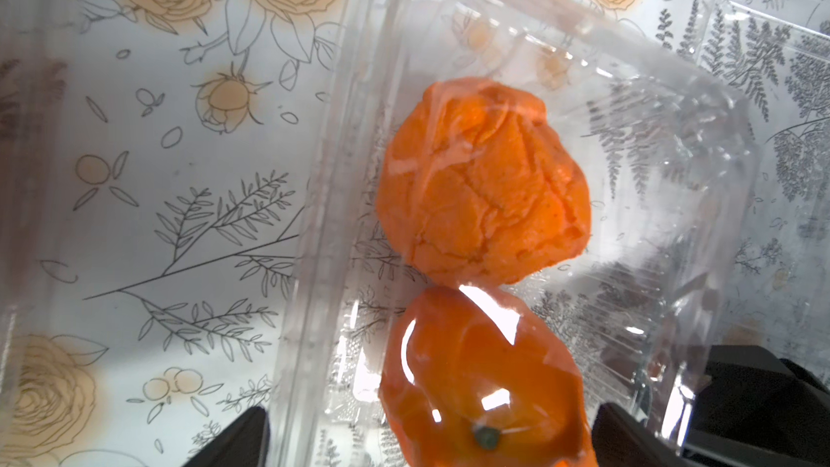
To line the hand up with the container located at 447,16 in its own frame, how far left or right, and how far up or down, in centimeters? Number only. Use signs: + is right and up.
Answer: [0.8, 10.0]
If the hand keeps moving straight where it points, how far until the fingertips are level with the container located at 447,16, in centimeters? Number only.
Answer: 10.0
